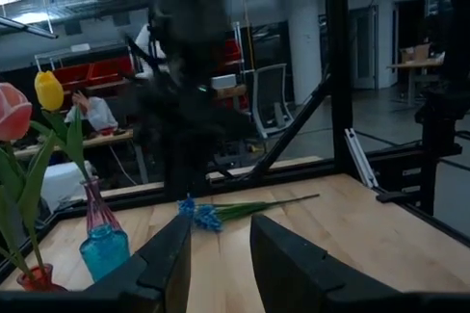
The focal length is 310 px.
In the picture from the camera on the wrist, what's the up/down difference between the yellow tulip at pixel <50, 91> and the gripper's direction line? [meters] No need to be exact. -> up by 0.02
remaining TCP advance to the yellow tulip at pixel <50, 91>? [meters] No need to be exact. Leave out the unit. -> 0.36
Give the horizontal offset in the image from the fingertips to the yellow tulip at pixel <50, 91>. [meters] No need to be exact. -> left by 0.22
